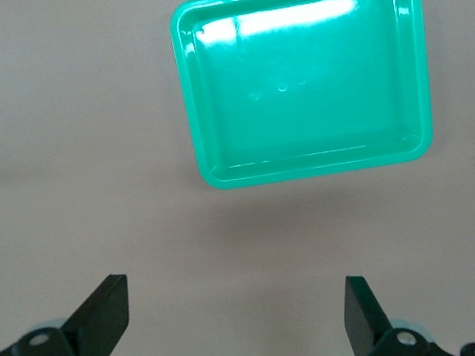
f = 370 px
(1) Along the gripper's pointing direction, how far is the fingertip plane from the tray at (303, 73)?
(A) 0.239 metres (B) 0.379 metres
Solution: (B) 0.379 metres
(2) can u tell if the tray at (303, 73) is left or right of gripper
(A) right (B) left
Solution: (A) right
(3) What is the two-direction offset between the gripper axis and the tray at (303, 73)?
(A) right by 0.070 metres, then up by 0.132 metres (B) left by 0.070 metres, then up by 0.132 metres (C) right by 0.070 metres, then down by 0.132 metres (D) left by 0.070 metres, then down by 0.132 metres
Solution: (A) right by 0.070 metres, then up by 0.132 metres
